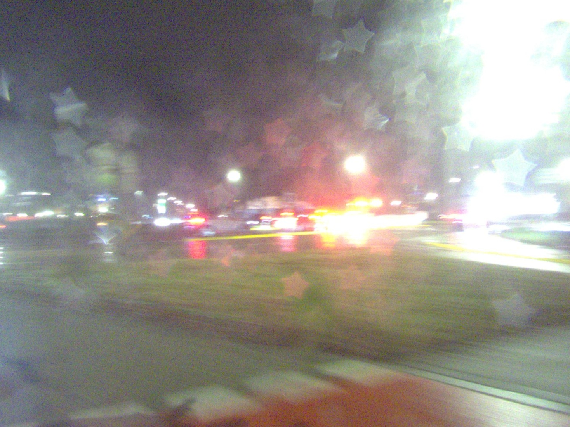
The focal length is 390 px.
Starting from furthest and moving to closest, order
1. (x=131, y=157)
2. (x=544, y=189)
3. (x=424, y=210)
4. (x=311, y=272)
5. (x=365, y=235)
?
(x=424, y=210), (x=544, y=189), (x=365, y=235), (x=131, y=157), (x=311, y=272)

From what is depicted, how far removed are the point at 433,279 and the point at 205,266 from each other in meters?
5.03

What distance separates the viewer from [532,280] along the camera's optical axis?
6.98 metres

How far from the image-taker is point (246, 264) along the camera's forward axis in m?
9.79

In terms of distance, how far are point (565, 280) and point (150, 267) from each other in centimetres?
820

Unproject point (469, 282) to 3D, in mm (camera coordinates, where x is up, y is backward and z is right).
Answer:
(-1110, -6678, 2999)

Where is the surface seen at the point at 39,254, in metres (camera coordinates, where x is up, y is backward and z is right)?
(-1.56, -14.15, -9.46)

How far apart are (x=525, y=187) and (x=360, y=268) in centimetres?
3187

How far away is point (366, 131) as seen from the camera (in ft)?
44.4

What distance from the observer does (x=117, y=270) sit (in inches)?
333

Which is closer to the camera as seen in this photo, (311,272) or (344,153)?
(311,272)

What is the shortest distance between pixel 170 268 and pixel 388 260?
5.25 metres

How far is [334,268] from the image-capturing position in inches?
340

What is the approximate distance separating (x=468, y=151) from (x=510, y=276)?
6490mm

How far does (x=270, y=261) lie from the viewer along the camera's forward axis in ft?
33.1

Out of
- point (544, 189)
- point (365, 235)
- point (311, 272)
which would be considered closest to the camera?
point (311, 272)

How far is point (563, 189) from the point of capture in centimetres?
3284

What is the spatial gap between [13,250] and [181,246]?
750 centimetres

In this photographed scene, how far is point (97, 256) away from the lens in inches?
522

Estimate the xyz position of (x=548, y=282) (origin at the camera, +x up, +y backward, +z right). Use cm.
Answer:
(-111, -684, 432)

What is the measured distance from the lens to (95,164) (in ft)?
27.0

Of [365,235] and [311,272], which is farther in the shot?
[365,235]
